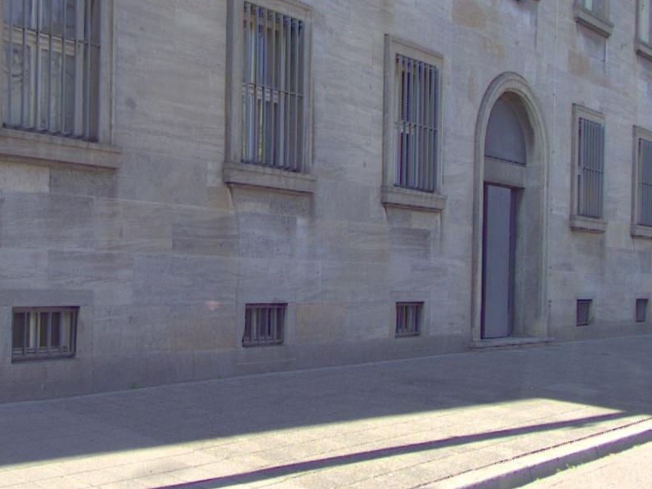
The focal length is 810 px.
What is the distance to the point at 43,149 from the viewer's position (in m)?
7.61

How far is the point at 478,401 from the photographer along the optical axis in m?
9.39

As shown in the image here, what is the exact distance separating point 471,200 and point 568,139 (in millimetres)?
4038

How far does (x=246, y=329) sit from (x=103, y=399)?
271cm

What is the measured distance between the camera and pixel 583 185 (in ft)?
59.2

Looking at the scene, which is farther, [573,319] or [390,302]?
[573,319]

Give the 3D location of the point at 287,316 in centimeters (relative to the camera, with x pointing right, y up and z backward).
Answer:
(-52, -91, -1078)

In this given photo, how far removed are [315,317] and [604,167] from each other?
32.7 feet

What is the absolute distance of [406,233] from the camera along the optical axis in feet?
42.6

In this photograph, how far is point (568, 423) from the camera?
27.8 ft

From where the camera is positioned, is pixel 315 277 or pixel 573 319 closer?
pixel 315 277

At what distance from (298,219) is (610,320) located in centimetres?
1062

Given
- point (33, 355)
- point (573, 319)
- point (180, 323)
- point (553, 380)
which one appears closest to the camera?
point (33, 355)

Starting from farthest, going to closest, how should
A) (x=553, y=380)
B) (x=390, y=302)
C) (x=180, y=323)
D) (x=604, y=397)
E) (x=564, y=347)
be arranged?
(x=564, y=347)
(x=390, y=302)
(x=553, y=380)
(x=604, y=397)
(x=180, y=323)

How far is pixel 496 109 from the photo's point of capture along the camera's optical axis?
1582 centimetres

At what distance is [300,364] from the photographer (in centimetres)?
1087

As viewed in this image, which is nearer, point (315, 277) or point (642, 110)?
point (315, 277)

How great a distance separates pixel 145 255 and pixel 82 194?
104cm

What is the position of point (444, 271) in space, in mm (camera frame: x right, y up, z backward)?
(1832, -422, -13870)

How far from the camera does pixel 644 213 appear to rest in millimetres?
20850

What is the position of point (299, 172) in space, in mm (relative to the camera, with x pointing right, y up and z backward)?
(-380, 902, -10738)

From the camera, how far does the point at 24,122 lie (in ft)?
24.8

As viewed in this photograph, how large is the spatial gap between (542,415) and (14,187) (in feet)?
18.7
